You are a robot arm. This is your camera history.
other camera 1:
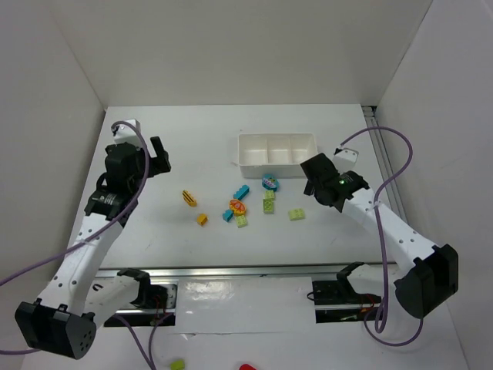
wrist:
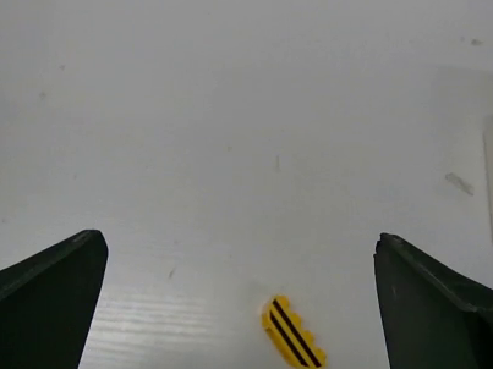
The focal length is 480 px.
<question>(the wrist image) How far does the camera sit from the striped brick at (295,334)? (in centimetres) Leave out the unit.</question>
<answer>35.2</answer>
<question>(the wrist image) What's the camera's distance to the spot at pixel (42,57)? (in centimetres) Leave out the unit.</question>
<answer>43.5</answer>
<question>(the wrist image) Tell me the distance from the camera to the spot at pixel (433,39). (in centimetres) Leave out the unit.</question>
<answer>50.1</answer>
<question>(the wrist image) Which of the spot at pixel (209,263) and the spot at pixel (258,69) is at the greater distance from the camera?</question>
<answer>spot at pixel (258,69)</answer>
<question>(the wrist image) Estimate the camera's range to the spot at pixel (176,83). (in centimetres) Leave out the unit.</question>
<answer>44.3</answer>
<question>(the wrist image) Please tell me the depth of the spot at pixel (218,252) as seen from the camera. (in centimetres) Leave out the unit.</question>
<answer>39.5</answer>
